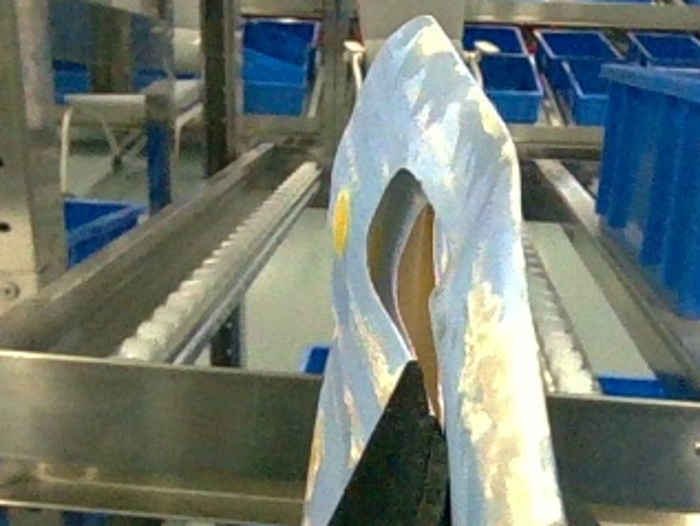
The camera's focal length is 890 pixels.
Q1. What depth does the camera see the conveyor located at (202, 266) at?
1. 0.186 m
2. 0.404 m
3. 0.876 m
4. 0.086 m
A1. 3.

Q2. Out of the spot at (232, 480) and the spot at (111, 295), which one is the farther away?
1. the spot at (111, 295)
2. the spot at (232, 480)
A2. 1.

Q3. Camera-to-spot at (378, 330) range?
1. 0.129 m
2. 0.036 m
3. 0.068 m
A3. 1.

Q4. How far back from the lens is the spot at (354, 509)?
1. 0.034 m
2. 0.073 m
A4. 2.

Q5. how far between the spot at (455, 513) and the spot at (354, 509)
A5. 0.010 m

Q6. Determine whether the spot at (696, 498) is positioned farther from the camera than the spot at (467, 374).
1. Yes
2. No
A6. 1.

Q7. Estimate the real-world distance between the conveyor located at (202, 266) and the spot at (696, 498).
1. 0.747 m
2. 0.511 m
A7. 2.

Q8. What's the range from the camera to the spot at (455, 513)?
1. 0.193 m
2. 0.123 m
3. 0.303 m
4. 0.078 m
A8. 4.

